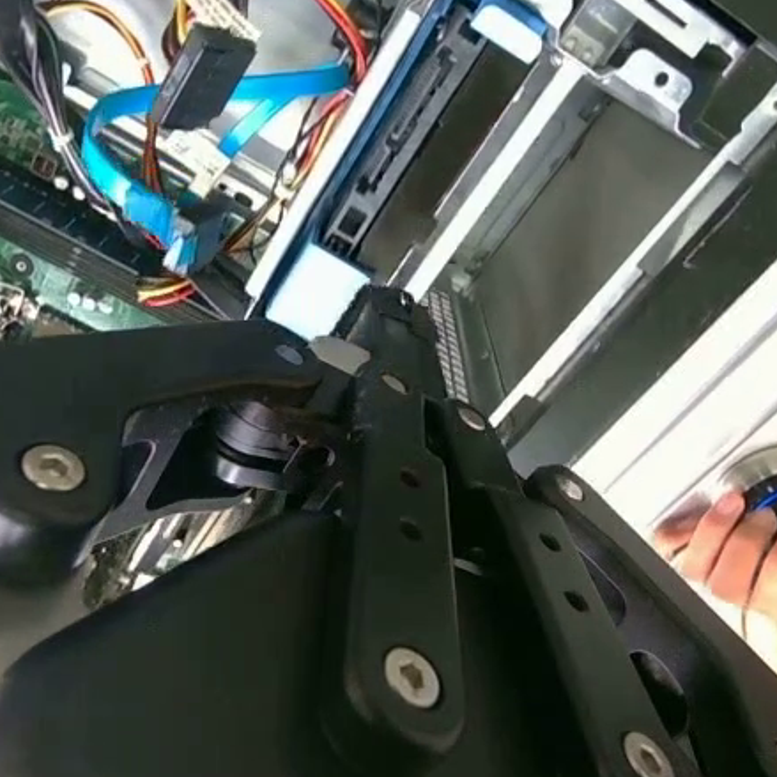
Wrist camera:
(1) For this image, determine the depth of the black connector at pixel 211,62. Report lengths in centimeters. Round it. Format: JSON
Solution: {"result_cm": 15}
